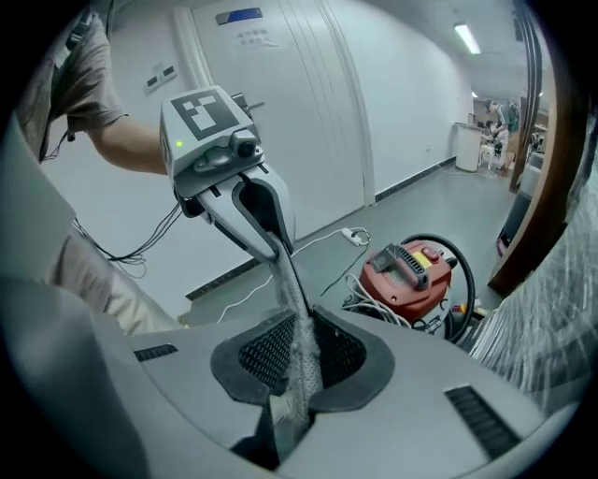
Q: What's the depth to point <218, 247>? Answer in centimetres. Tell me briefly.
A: In camera coordinates, point <218, 247> has a depth of 92.4 cm.
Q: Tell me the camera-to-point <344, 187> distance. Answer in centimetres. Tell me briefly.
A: Looking through the camera, point <344, 187> is about 113.2 cm away.
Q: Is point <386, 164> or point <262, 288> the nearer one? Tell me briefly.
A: Of point <262, 288> and point <386, 164>, the one nearer the lens is point <262, 288>.
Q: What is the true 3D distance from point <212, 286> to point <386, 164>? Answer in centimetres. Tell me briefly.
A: Measured in 3D, the distance from point <212, 286> to point <386, 164> is 195.6 cm.
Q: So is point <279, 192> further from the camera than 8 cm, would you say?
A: yes
